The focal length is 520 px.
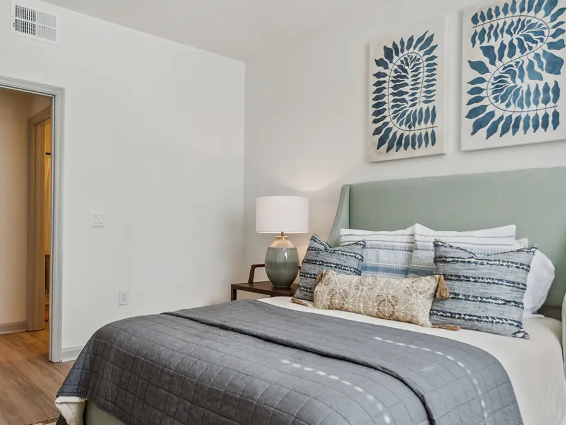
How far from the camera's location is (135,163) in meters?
4.07

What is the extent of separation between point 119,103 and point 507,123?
2791 millimetres

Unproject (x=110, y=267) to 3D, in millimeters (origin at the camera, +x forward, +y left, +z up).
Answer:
(3961, 1318, -412)

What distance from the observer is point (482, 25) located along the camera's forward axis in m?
3.04

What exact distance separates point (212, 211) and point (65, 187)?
133 cm

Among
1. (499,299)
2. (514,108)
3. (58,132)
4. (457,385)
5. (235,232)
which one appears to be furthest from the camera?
(235,232)

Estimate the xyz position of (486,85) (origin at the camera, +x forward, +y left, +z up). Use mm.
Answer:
(3034, -1206, 755)

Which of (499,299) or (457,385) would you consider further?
(499,299)

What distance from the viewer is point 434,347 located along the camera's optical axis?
6.39 feet

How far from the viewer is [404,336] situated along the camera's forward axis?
2106 millimetres

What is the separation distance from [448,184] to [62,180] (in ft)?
8.66

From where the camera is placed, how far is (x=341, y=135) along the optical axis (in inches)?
155

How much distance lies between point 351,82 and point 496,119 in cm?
121

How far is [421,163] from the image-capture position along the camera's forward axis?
3.42 metres

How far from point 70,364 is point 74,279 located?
1.92ft

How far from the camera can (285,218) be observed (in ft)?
12.5

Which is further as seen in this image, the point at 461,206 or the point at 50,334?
the point at 50,334

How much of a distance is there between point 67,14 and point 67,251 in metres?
1.73

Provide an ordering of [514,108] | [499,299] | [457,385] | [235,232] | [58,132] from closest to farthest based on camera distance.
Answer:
[457,385] → [499,299] → [514,108] → [58,132] → [235,232]

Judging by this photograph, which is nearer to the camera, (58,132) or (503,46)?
(503,46)

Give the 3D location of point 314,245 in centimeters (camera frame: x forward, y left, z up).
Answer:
(319, -19, -20)

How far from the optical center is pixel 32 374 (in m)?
3.44

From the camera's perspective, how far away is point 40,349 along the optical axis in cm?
407
